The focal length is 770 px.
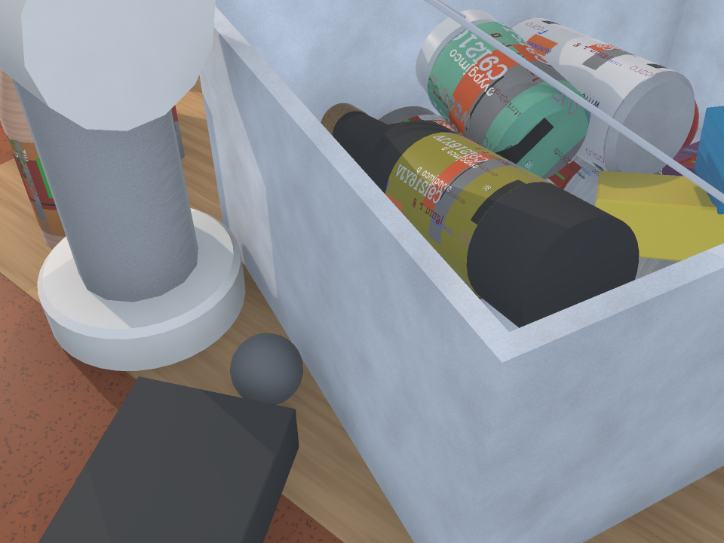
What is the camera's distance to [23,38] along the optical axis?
0.30m

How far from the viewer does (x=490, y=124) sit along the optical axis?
0.40 meters

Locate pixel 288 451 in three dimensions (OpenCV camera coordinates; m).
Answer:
(-0.037, 0.090, 0.388)

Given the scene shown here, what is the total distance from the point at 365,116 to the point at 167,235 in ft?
0.45

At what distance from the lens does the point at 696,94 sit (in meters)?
0.63

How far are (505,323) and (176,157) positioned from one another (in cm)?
21.7

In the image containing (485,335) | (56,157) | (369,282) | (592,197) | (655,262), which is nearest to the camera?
(485,335)

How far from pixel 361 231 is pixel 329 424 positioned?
15.7 centimetres

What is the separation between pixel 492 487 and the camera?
0.28 meters

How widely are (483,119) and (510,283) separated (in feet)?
0.40

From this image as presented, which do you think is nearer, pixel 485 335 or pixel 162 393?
pixel 485 335

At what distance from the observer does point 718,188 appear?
0.38 metres

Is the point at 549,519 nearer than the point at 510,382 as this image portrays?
No

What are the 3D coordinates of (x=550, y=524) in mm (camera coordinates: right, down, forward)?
(81, 109, 334)

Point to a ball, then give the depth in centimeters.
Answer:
(266,369), 40.4 centimeters

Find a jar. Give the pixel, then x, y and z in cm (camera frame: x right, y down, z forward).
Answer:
(501, 95), at (7.1, -9.0, 39.4)

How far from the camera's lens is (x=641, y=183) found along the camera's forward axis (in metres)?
0.42

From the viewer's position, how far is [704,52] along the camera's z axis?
60.6 cm

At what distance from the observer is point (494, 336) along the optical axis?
0.781ft
